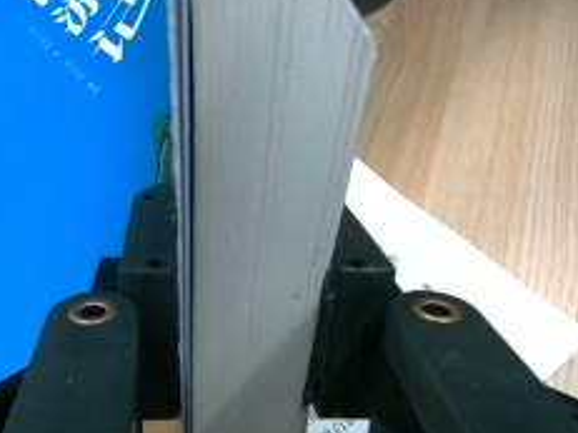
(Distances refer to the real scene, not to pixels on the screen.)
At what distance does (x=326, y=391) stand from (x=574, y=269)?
0.409ft

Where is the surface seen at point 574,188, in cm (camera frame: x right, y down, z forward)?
(9.4, -0.9, 20.0)

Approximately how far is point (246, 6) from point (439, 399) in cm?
4.8

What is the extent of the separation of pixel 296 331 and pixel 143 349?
0.077 feet

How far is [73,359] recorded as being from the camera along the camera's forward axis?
0.063 m

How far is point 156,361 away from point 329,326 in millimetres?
27

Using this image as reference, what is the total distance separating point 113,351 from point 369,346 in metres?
0.040

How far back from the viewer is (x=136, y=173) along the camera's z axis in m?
0.157

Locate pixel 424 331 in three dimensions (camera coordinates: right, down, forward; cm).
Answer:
(1.8, 1.5, 7.6)

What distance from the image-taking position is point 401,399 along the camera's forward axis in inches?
3.15

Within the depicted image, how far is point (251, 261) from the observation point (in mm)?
74

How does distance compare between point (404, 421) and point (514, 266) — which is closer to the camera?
point (404, 421)

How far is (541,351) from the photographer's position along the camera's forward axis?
166mm

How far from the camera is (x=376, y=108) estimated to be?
225 millimetres

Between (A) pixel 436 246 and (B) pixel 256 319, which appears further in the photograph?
(A) pixel 436 246

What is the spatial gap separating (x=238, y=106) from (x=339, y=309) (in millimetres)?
35

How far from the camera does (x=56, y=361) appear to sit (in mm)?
62

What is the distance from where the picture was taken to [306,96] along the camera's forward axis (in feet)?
0.223

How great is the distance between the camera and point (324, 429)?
152 millimetres

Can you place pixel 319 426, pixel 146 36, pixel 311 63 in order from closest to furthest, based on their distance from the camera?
1. pixel 311 63
2. pixel 319 426
3. pixel 146 36

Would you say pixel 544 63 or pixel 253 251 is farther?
pixel 544 63

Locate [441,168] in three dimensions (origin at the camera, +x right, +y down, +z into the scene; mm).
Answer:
(53, -17, 207)

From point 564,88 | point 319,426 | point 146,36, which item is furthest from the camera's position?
point 564,88
